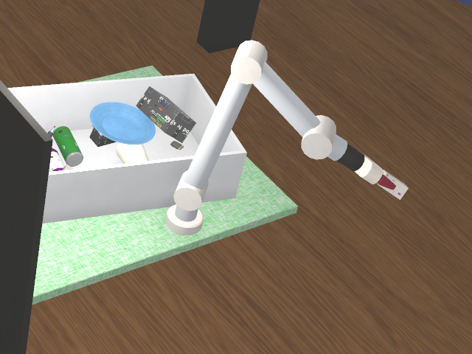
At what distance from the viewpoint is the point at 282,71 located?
5631 millimetres

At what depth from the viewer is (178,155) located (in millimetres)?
3460

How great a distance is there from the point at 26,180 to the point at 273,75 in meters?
0.664

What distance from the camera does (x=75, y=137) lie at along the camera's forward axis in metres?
3.430

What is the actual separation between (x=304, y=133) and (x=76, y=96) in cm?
82.4

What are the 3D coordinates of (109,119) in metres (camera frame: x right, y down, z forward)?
(-0.366, -0.165, 3.310)

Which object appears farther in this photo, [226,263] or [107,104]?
[226,263]

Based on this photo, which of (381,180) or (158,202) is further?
(158,202)

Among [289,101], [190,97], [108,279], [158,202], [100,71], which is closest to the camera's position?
[289,101]

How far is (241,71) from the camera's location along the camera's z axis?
9.337 ft

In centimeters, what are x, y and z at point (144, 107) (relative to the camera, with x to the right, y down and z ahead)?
(-26.9, -20.4, 335.1)

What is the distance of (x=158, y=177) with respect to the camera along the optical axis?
10.412 ft

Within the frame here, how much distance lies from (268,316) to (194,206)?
48.82 inches

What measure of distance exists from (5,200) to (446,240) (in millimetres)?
2508

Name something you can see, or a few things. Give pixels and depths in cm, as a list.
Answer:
- box (166,114): 325.3 cm
- plate (122,123): 331.7 cm

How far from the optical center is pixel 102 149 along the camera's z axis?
3.410m

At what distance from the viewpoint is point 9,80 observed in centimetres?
511.2

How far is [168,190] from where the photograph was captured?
10.577 ft
